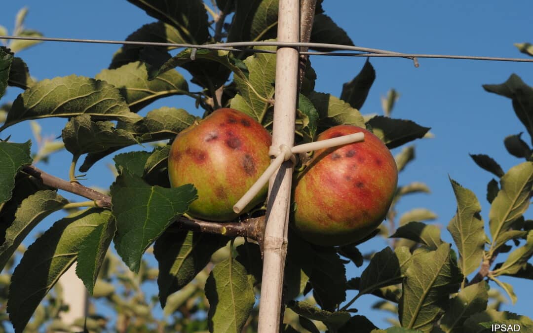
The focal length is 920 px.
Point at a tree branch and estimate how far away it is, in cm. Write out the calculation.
Pixel: (182, 222)
Edge pixels: (22, 169), (261, 235)
Apparent size = √((261 − 22)² + (235 − 169)²) = 248 px
Actual size ≈ 16.1 cm
Distance from the camera = focal length × actual size ÷ apparent size = 920 × 16.1 ÷ 248 = 59.7 cm
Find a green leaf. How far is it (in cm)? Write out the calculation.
Pixel: (49, 262)
Edge pixels: (9, 318), (93, 208)
Apparent size = √((93 − 9)² + (318 − 208)²) = 138 px
Actual size ≈ 9.2 cm
Distance from the camera = focal length × actual size ÷ apparent size = 920 × 9.2 ÷ 138 = 61.3 cm
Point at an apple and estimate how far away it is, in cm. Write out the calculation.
Pixel: (344, 190)
Edge pixels: (310, 241), (377, 137)
Apparent size = √((377 − 310)² + (241 − 137)²) = 124 px
Actual size ≈ 8.0 cm
Distance from the camera = focal length × actual size ÷ apparent size = 920 × 8.0 ÷ 124 = 59.4 cm
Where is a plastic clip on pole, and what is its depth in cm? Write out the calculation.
Pixel: (287, 156)
Edge pixels: (233, 207), (361, 132)
Apparent size = √((361 − 233)² + (207 − 132)²) = 148 px
Actual size ≈ 8.8 cm
Distance from the camera = focal length × actual size ÷ apparent size = 920 × 8.8 ÷ 148 = 54.7 cm
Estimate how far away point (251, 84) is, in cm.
65.2
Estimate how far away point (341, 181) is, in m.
0.589
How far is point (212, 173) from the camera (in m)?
0.584
